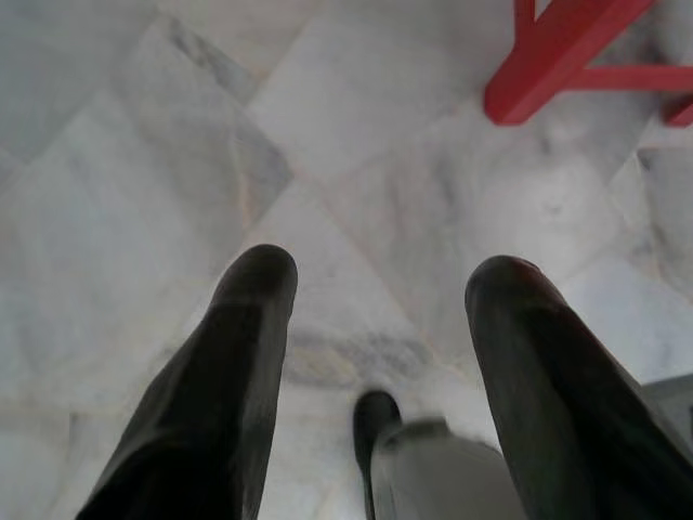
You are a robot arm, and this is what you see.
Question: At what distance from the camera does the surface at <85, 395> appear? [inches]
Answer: 25.6

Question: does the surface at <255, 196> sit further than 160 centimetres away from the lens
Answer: no

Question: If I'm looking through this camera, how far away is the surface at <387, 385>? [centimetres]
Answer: 65.5

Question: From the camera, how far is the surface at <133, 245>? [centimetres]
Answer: 67.0

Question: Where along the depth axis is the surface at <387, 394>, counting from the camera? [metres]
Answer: 0.651

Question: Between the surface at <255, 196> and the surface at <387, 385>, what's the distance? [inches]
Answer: 13.7

